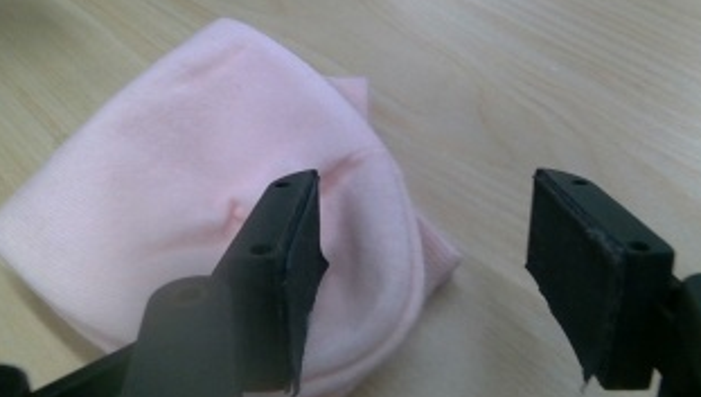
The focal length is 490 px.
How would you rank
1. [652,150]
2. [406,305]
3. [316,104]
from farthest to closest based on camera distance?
[652,150] > [316,104] > [406,305]

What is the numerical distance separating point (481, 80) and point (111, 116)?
0.367 feet

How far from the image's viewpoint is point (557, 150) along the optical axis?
0.476ft

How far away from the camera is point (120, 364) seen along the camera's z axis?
64 mm

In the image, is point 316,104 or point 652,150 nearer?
point 316,104

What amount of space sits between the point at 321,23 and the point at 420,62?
41 mm

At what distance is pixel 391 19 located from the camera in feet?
0.595

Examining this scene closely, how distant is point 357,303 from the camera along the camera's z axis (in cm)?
9.3

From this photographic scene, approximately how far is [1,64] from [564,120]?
19.3 cm

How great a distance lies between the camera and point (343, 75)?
0.166 meters

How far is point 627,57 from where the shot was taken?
0.544ft

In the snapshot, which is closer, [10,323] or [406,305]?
[406,305]

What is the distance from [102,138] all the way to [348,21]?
0.105m

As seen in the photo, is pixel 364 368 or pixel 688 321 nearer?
pixel 688 321

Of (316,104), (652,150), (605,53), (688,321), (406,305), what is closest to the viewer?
(688,321)

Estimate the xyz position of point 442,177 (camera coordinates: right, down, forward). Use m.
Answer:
(0.027, -0.006, 0.141)

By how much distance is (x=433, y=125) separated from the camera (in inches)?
5.99

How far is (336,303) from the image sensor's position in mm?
94

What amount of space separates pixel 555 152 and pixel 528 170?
0.038ft

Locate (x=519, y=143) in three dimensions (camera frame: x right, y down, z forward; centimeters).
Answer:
(5.2, -1.7, 14.7)

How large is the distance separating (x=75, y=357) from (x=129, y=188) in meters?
0.043

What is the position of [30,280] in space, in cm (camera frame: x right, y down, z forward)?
(-6.1, 1.6, 9.8)

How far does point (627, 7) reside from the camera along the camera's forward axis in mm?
181
